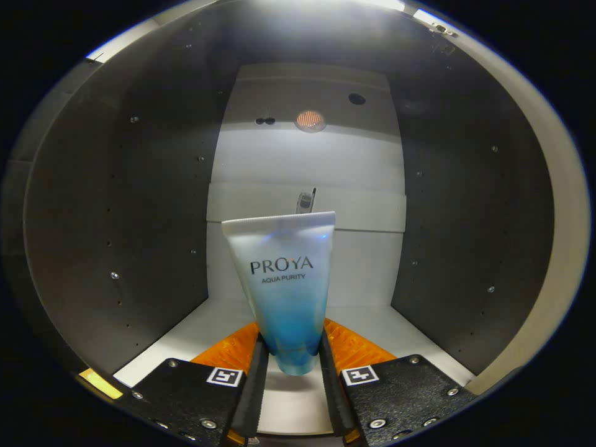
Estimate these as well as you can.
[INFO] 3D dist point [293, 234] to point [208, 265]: 29 cm
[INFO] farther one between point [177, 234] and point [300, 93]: Point [300, 93]
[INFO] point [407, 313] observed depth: 27 cm
